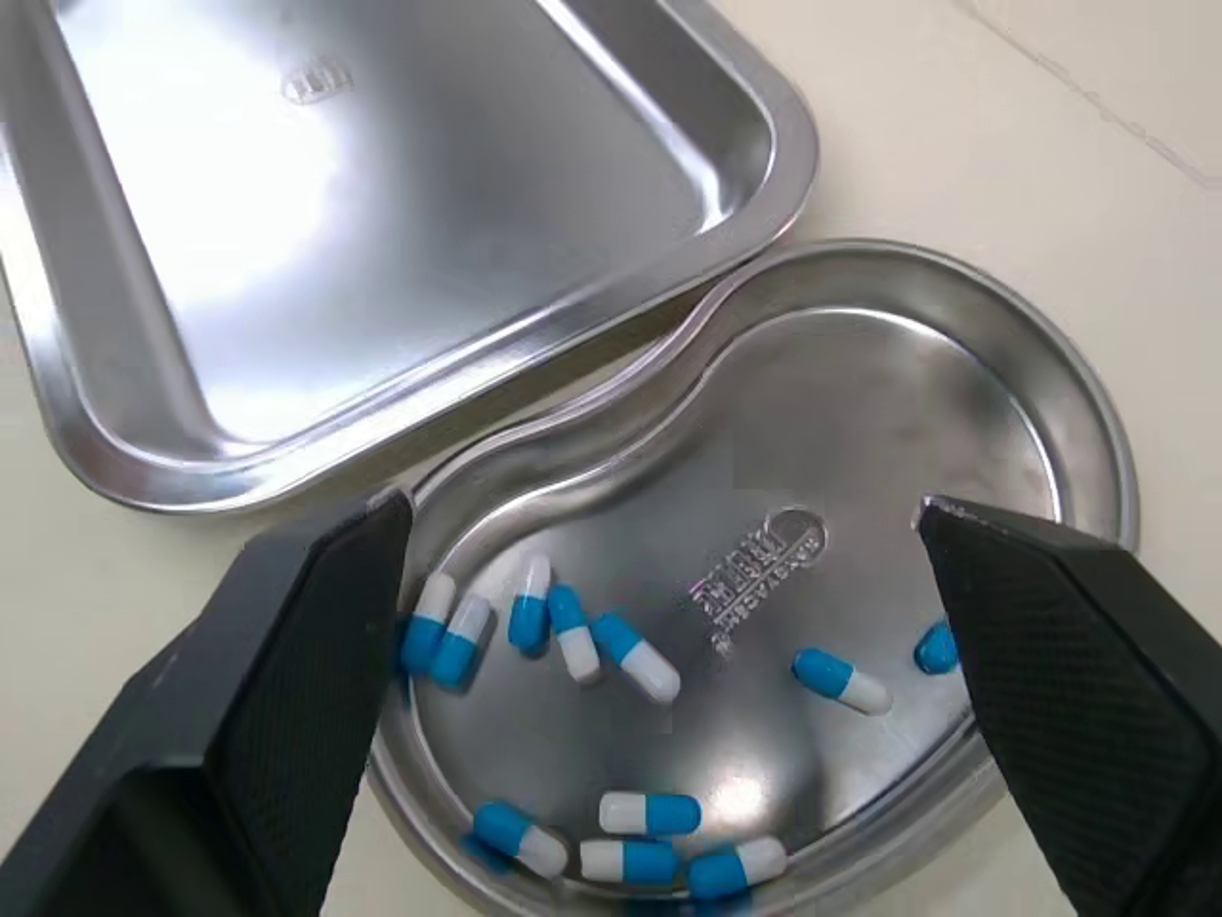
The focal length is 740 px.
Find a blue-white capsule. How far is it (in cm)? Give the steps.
Location: (503, 826)
Endpoints: (476, 812), (565, 865)
Size in pixels = sqrt((565 - 476)**2 + (865 - 812)**2) = 104 px
True size ~ 2.0 cm
Distance from the camera = focal length * true size / size in pixels = 740 * 2.0 / 104 = 14.2 cm
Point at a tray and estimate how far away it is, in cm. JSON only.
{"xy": [850, 381], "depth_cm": 18.9}
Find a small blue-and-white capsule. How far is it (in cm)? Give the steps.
Location: (829, 677)
Endpoints: (794, 659), (890, 707)
Size in pixels = sqrt((890 - 794)**2 + (707 - 659)**2) = 107 px
True size ~ 2.2 cm
Distance from the camera = focal length * true size / size in pixels = 740 * 2.2 / 107 = 15.2 cm
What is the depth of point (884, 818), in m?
0.141
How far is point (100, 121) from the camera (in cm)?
24.4
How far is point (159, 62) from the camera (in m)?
0.256
